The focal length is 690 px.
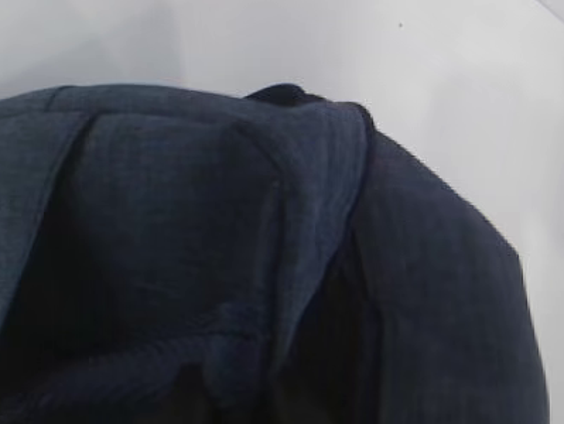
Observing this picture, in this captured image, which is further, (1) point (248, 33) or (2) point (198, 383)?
(1) point (248, 33)

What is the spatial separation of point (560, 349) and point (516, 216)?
0.383 ft

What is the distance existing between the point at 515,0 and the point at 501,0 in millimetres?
17

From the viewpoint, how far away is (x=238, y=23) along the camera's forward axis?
0.347 metres

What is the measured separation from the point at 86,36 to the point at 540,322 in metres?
0.393

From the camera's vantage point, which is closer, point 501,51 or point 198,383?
point 198,383

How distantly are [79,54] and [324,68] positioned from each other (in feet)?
0.479

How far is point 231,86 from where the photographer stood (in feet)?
1.121

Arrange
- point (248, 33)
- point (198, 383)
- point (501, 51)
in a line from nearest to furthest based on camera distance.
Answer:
point (198, 383)
point (248, 33)
point (501, 51)

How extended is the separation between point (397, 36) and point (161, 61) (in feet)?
0.567

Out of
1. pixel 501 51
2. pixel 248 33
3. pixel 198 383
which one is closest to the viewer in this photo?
pixel 198 383

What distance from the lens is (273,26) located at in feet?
1.191

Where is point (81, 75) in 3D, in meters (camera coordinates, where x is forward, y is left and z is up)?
(0.288, 0.084, 0.057)

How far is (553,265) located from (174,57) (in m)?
0.356

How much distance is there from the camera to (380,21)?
420 millimetres

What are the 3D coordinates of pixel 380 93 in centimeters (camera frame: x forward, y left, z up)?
(41.9, -5.8, 6.9)

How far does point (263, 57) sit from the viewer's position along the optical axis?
0.357 metres

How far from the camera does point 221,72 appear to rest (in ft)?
1.109

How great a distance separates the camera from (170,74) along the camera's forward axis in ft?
1.042

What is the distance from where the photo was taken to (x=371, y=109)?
1.353 ft

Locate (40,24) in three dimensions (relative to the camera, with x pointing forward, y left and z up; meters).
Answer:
(0.277, 0.097, 0.075)

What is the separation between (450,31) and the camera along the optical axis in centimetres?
46.5
